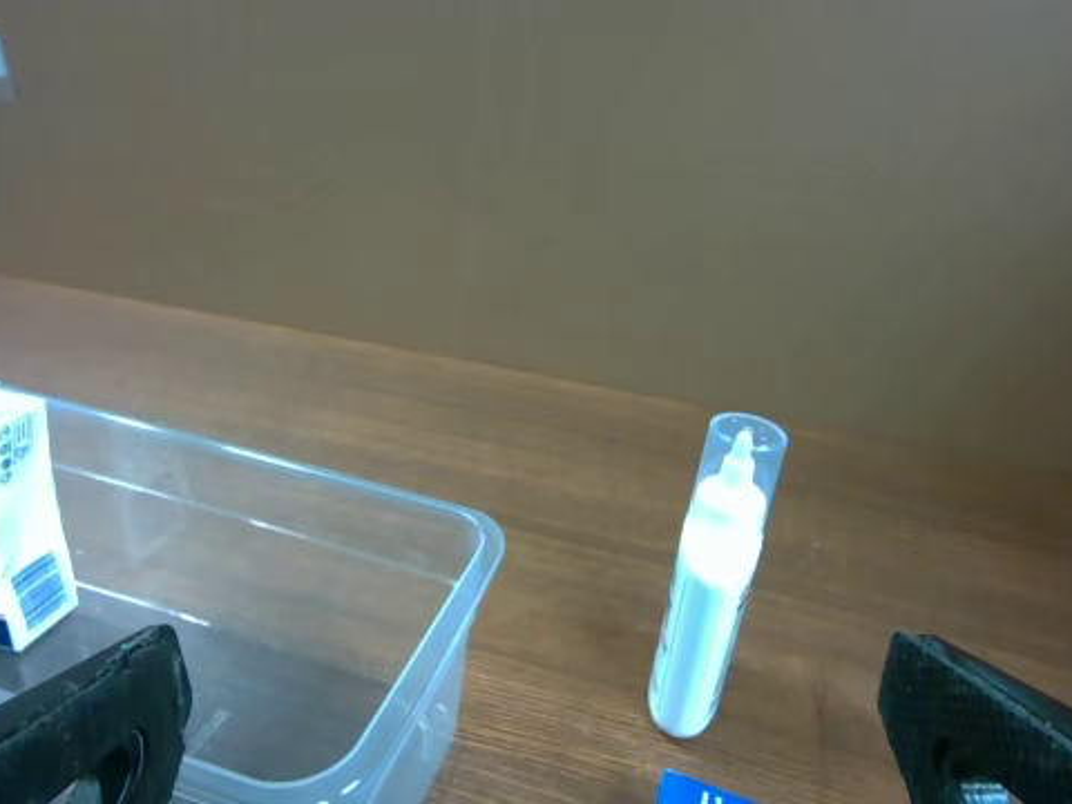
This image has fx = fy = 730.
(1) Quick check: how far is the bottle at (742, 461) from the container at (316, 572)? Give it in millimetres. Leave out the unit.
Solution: 178
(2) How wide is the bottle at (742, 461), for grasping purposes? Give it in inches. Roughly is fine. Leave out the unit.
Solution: 1
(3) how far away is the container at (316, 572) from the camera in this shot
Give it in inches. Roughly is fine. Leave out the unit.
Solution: 12
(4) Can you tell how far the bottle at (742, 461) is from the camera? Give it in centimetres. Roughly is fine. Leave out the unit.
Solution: 27
